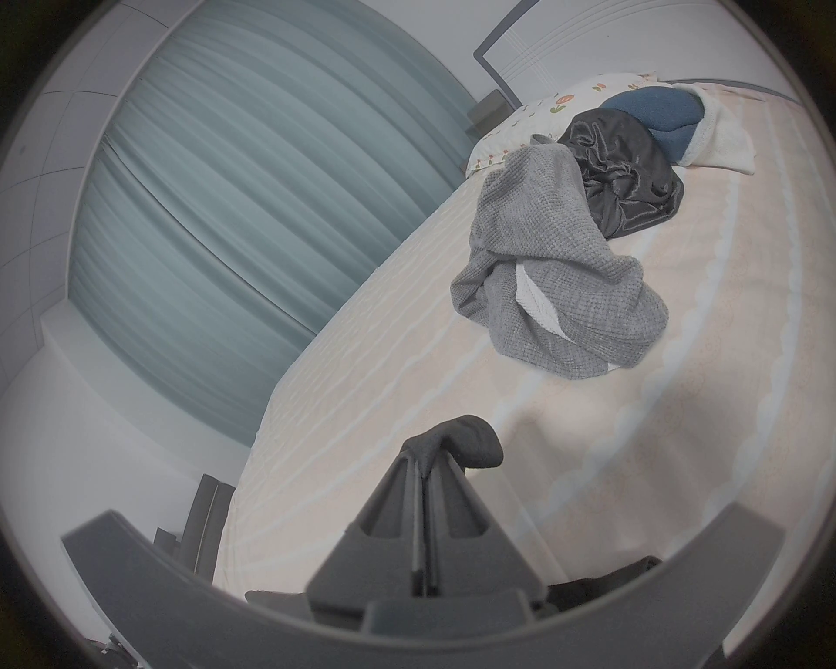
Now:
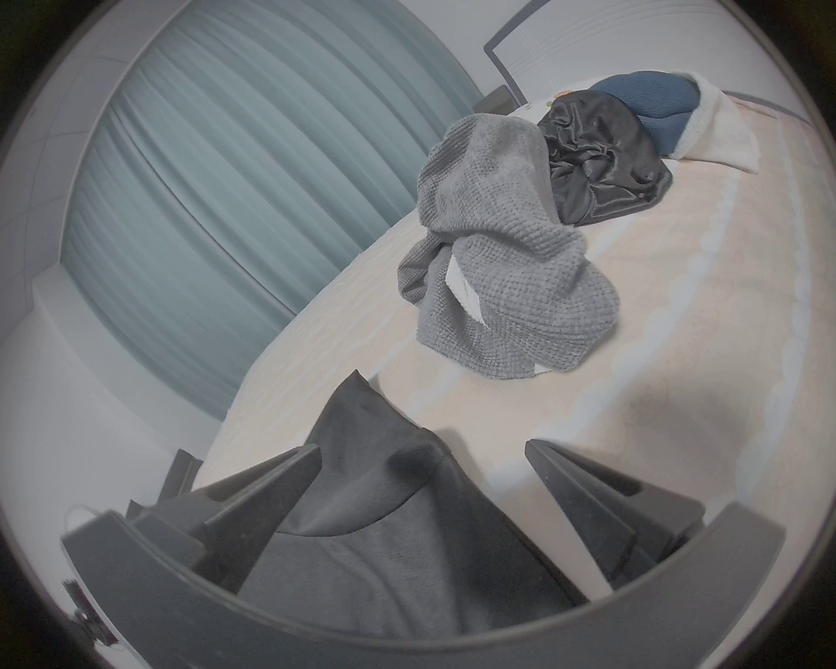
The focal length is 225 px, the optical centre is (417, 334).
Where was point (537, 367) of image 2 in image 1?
[609, 366]
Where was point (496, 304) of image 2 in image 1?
[584, 321]
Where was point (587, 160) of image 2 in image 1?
[614, 179]
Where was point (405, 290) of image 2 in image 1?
[461, 306]
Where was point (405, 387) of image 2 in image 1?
[487, 396]
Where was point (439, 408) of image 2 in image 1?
[528, 410]
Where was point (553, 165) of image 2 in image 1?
[586, 185]
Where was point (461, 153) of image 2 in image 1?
[519, 183]
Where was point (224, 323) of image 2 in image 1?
[243, 347]
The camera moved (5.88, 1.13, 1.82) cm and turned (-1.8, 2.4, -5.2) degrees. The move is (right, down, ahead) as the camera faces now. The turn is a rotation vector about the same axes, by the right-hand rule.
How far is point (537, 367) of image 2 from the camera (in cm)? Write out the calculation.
Same point in image 1: (609, 366)
Lens distortion: too large to triangulate
Depth by eye ≈ 11.1 cm
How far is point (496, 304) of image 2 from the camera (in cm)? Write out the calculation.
Same point in image 1: (584, 321)
Lens distortion: too large to triangulate
Depth by eye ≈ 10.4 cm
